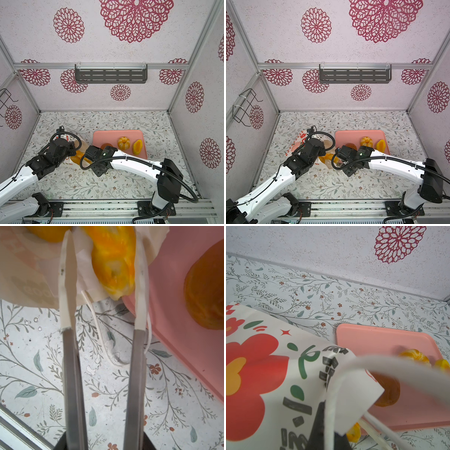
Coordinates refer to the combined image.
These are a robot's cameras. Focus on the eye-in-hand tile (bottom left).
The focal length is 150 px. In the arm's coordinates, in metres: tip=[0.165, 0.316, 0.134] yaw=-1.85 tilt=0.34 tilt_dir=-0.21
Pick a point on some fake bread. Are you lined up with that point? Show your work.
Fake bread: at (113, 265)
Going straight down, the gripper lands at: (106, 381)
Error right in the image ≈ 0.008 m
Error up in the image ≈ 0.122 m
Image right, in the arm's axes = (cos(yaw), sin(yaw)) = (cos(-1.85), sin(-1.85)) = (-0.276, -0.961)
Image up, in the arm's axes = (-sin(yaw), cos(yaw)) = (0.961, -0.276)
Move = error right × image right + error up × image up = 0.008 × (-0.276, -0.961) + 0.122 × (0.961, -0.276) = (0.115, -0.041) m
Target = tip + move = (0.165, 0.316) + (0.115, -0.041) = (0.280, 0.275) m
Distance to move = √(0.115² + (-0.041)²) = 0.122 m
Lined up (within 0.02 m)? 0.122 ≥ 0.02, so no
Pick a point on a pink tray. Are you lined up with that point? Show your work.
Pink tray: at (216, 363)
Going straight down, the gripper lands at: (106, 381)
Error right in the image ≈ 0.152 m
Error up in the image ≈ 0.024 m
Image right, in the arm's axes = (cos(yaw), sin(yaw)) = (cos(-1.85), sin(-1.85)) = (-0.276, -0.961)
Image up, in the arm's axes = (-sin(yaw), cos(yaw)) = (0.961, -0.276)
Move = error right × image right + error up × image up = 0.152 × (-0.276, -0.961) + 0.024 × (0.961, -0.276) = (-0.019, -0.153) m
Target = tip + move = (0.165, 0.316) + (-0.019, -0.153) = (0.146, 0.163) m
Distance to move = √((-0.019)² + (-0.153)²) = 0.154 m
Lined up (within 0.02 m)? 0.154 ≥ 0.02, so no
